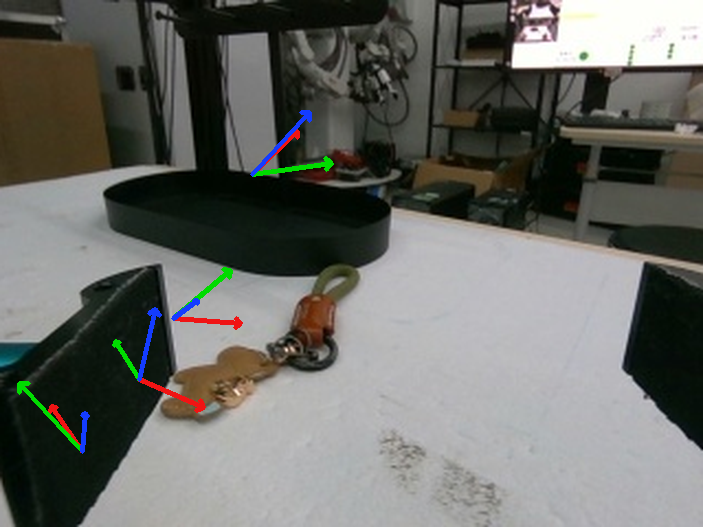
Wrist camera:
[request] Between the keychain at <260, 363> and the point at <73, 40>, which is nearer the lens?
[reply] The keychain at <260, 363>.
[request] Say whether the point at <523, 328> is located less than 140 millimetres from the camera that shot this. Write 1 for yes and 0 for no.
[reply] 0
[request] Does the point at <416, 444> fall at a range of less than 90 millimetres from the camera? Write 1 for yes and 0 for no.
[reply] 0
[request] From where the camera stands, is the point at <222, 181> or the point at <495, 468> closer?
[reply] It looks like the point at <495, 468> is nearer.
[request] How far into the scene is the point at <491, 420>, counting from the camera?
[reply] 201 millimetres, roughly.
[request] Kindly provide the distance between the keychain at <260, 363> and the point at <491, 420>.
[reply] approx 108 millimetres
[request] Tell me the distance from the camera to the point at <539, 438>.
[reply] About 191 millimetres.
